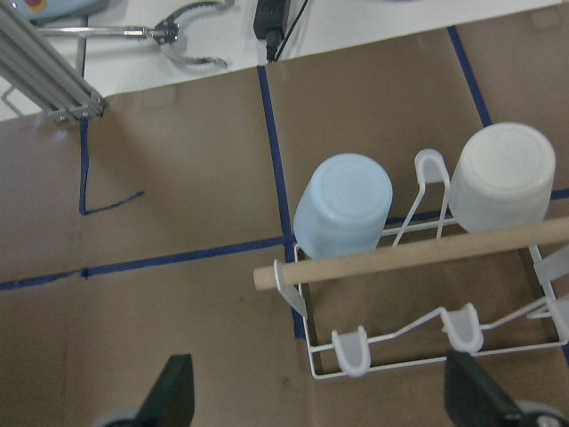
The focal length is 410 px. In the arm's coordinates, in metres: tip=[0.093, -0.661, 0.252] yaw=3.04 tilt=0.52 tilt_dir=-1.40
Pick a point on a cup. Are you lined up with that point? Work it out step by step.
Cup: pixel (344, 205)
Going straight down, the gripper lands at: (343, 373)
Offset right in the image ≈ 0.014 m
Offset up in the image ≈ 0.104 m
Image right, in the arm's axes = (cos(yaw), sin(yaw)) = (cos(3.04), sin(3.04)) = (-0.995, 0.101)
Image up, in the arm's axes = (-sin(yaw), cos(yaw)) = (-0.101, -0.995)
Move = offset right × image right + offset up × image up = 0.014 × (-0.995, 0.101) + 0.104 × (-0.101, -0.995) = (-0.024, -0.102) m
Goal = tip + move = (0.093, -0.661) + (-0.024, -0.102) = (0.069, -0.763) m
Length of the move = √((-0.024)² + (-0.102)²) = 0.105 m
Lined up (within 0.02 m)? 0.105 ≥ 0.02, so no
